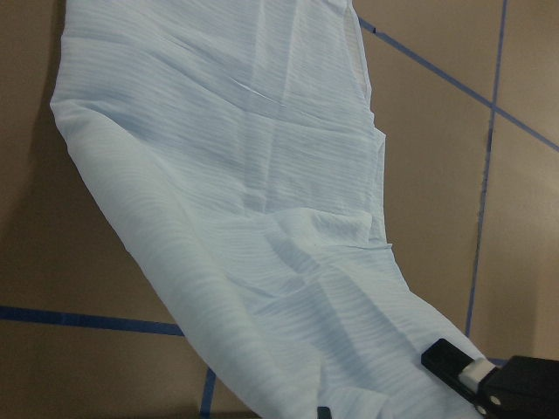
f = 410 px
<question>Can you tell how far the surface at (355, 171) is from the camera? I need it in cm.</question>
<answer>46.9 centimeters</answer>
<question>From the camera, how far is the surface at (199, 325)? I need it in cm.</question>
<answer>23.2 centimeters</answer>
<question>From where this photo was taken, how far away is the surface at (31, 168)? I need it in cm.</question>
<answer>31.6 centimeters</answer>
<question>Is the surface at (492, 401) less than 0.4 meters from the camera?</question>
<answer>Yep</answer>
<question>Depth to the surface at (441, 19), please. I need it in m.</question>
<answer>0.566 meters</answer>
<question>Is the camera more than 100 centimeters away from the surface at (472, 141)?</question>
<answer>Nope</answer>
